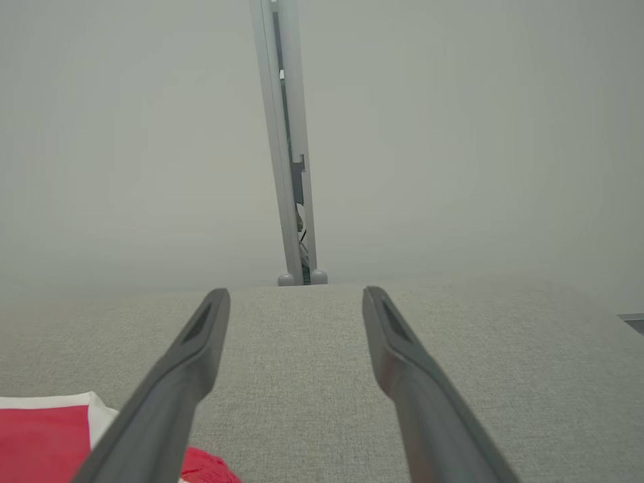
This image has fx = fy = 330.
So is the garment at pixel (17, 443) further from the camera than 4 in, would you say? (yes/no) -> Yes.
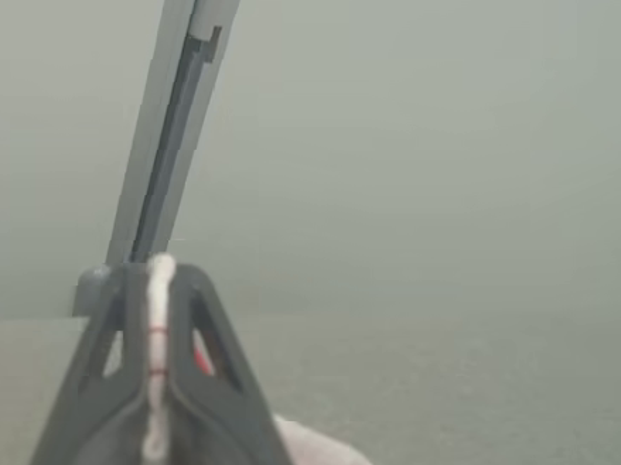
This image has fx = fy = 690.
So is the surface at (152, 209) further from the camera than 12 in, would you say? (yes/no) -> Yes.
